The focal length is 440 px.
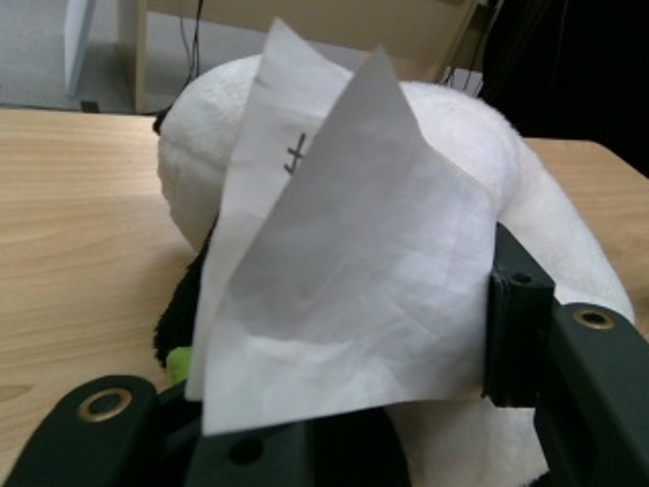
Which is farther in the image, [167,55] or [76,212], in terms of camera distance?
[167,55]

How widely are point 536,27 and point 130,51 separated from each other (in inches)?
50.71

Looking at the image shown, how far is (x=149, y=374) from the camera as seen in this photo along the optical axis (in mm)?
184

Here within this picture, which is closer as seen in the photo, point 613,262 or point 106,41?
point 613,262

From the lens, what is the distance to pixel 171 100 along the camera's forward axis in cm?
150.7

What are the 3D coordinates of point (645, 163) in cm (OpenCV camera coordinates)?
(83.3, -20.8, 107.1)

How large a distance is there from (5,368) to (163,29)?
4.726 ft

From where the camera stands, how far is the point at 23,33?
1.64 meters

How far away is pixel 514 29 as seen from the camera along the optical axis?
4.445 feet

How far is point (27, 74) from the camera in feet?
4.83

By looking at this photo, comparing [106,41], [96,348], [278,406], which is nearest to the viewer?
[278,406]

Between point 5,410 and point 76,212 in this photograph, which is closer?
point 5,410

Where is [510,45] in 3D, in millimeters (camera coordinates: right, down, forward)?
(597, -636, 1366)

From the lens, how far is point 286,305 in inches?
2.66

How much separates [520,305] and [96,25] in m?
2.18

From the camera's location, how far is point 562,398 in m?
0.07

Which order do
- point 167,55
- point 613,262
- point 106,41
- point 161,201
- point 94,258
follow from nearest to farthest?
point 94,258, point 161,201, point 613,262, point 167,55, point 106,41

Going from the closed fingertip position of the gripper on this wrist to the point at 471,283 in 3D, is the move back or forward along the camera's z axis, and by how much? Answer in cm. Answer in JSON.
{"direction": "back", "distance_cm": 3.3}

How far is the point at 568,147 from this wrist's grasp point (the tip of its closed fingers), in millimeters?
546

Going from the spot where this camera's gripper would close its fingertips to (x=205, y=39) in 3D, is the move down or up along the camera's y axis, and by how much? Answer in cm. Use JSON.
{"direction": "up", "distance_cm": 64.8}

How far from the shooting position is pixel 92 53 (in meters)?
1.67

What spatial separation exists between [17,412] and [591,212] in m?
0.47

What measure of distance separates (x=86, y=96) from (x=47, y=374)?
1.54 meters

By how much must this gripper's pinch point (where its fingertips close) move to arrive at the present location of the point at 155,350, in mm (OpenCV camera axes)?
(-90, 43, 83)

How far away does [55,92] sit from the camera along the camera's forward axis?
1.45 meters

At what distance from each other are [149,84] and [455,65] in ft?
3.67

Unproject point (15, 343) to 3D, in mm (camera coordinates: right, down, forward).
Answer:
(-120, 39, 180)
